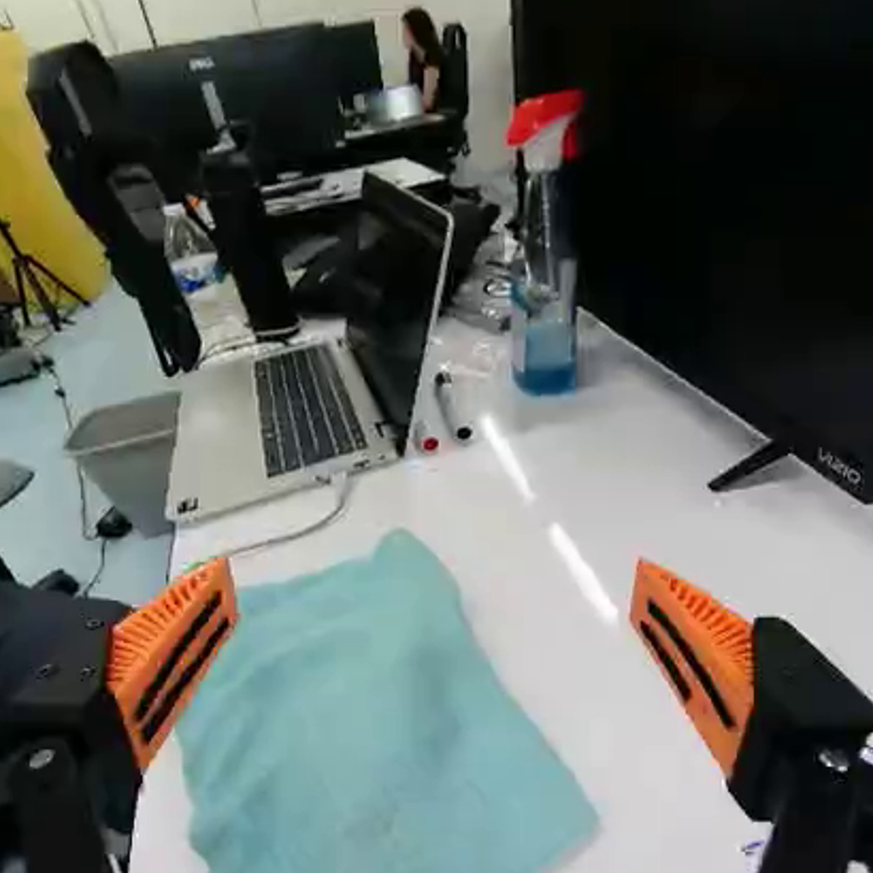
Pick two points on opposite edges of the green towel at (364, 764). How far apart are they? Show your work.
Real span ≈ 17.3 cm
Edge pixels: (207, 863), (498, 682)
Span in the image = √((498 − 207)² + (863 − 682)²) = 343 px
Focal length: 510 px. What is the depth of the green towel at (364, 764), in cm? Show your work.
Distance from the camera = focal length × real span / span in the image = 510 × 17.3 / 343 = 25.7 cm
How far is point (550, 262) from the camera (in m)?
0.498
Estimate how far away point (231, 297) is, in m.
0.744
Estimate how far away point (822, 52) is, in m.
0.273
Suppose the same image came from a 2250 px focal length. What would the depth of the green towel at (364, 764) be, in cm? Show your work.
Distance from the camera = focal length × real span / span in the image = 2250 × 17.3 / 343 = 113.5 cm
